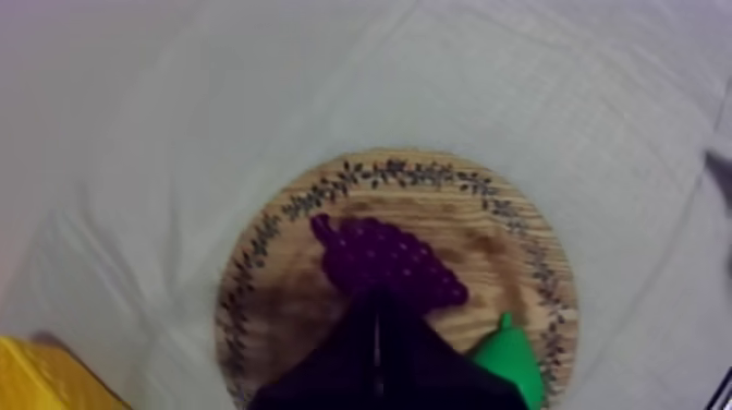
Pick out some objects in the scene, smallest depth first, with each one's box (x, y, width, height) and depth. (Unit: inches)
- green toy pear: [472, 313, 73, 97]; 11.7 in
- purple toy grapes: [310, 214, 158, 100]; 12.4 in
- round wooden board: [216, 149, 362, 260]; 14.4 in

